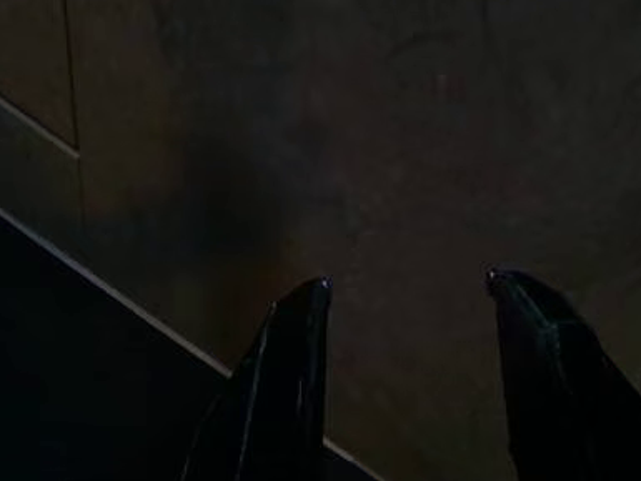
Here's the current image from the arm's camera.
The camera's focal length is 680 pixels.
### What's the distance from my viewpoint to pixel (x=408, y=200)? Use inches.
11.1 inches

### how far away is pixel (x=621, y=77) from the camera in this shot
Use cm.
20.6 centimetres

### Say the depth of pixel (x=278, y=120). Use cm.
29.5 centimetres

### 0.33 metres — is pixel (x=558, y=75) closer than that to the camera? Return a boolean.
true

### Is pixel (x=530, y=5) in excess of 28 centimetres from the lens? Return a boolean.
false

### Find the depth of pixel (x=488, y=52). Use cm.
22.6 centimetres

